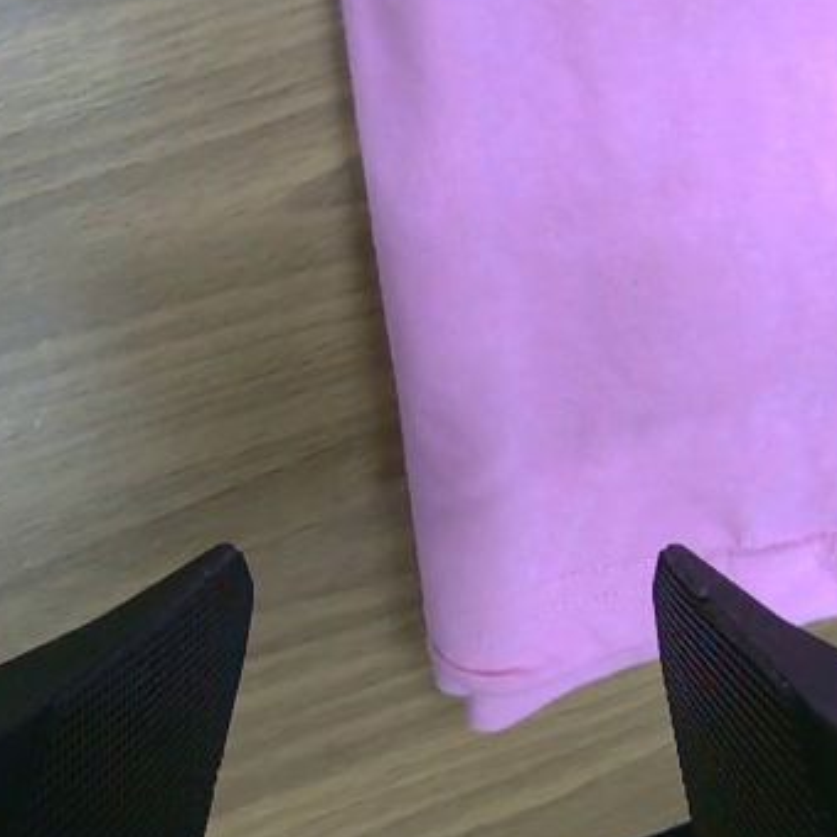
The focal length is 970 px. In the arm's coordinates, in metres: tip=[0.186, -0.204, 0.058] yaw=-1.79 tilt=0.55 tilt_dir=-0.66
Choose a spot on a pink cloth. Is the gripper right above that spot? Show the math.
Pink cloth: at (707, 131)
Going straight down, the gripper lands at: (398, 462)
Error right in the picture ≈ 0.060 m
Error up in the picture ≈ 0.061 m
Picture right, in the arm's axes = (cos(yaw), sin(yaw)) = (cos(-1.79), sin(-1.79)) = (-0.217, -0.976)
Picture up, in the arm's axes = (-sin(yaw), cos(yaw)) = (0.976, -0.217)
Move = error right * picture right + error up * picture up = 0.060 * (-0.217, -0.976) + 0.061 * (0.976, -0.217) = (0.047, -0.072) m
Target = tip + move = (0.186, -0.204) + (0.047, -0.072) = (0.233, -0.276) m
Distance to move = sqrt(0.047^2 + (-0.072)^2) = 0.086 m
Lined up (within 0.02 m)? 0.086 >= 0.02, so no
